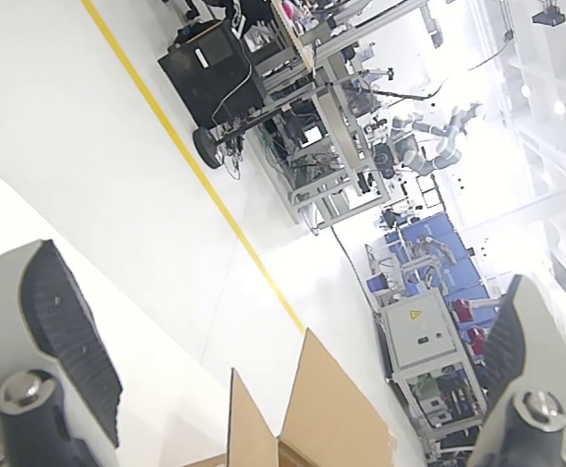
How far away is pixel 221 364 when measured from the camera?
1.88m

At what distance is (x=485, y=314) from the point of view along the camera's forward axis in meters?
5.21

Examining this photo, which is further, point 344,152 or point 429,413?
point 429,413

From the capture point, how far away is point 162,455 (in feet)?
1.57

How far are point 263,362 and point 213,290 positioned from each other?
0.49 m

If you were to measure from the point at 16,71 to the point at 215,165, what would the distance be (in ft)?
4.26

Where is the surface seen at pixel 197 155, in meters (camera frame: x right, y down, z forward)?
(-0.486, -0.441, 2.554)

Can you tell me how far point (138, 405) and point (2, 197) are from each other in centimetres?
25.9

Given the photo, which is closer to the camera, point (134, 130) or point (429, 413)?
point (134, 130)

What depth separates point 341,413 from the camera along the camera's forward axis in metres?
0.49

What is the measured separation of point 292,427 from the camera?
398 millimetres

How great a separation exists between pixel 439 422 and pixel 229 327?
12.851ft

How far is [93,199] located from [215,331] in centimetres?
76.2

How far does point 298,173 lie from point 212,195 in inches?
78.87

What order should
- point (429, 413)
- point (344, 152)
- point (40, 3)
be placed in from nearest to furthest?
point (40, 3), point (344, 152), point (429, 413)

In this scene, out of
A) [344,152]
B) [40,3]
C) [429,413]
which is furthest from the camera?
[429,413]

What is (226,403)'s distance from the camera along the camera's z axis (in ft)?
2.12

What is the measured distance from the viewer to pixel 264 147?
4027 mm

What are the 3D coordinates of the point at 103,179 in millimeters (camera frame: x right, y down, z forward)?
(-666, -200, 1678)

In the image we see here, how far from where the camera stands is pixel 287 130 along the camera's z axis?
4.33 metres

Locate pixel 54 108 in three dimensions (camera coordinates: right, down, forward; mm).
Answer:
(-797, -434, 1574)

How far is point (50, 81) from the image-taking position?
161.7 centimetres
